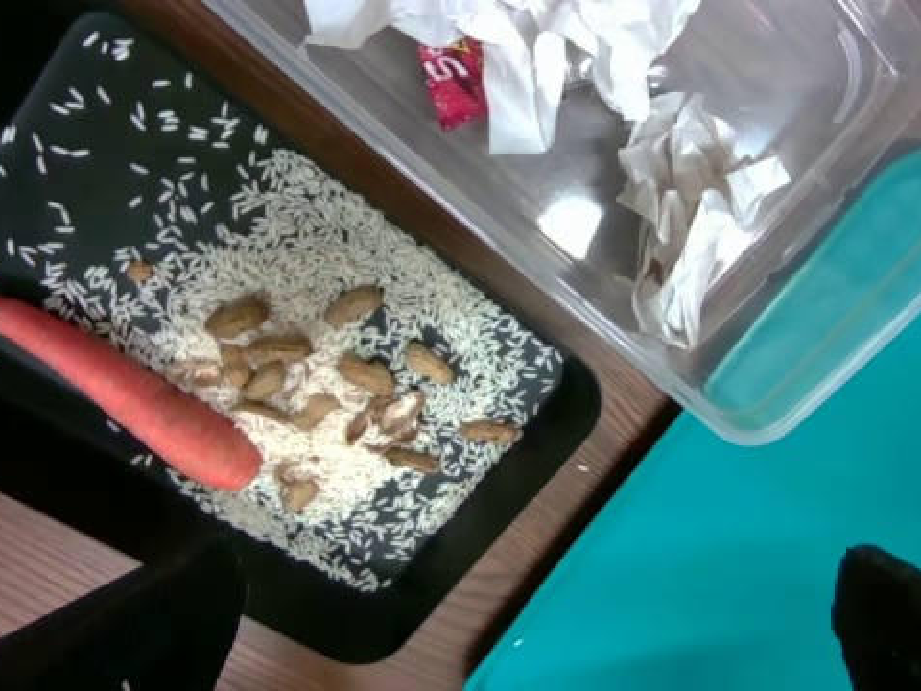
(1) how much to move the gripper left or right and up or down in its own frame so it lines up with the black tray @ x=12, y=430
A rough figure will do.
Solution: 23 centimeters to the left and 8 centimeters down
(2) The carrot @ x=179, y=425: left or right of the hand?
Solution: left
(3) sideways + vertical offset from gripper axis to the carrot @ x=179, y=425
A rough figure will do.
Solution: 16 centimeters to the left and 8 centimeters down
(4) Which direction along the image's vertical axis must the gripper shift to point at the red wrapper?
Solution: up
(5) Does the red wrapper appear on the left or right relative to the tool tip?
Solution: left
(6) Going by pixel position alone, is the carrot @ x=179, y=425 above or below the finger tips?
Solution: above
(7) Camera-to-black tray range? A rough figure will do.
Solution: 27 centimeters
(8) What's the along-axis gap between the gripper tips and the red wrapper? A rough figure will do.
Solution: 18 centimeters
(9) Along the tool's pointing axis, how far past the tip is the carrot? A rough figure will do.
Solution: 15 centimeters
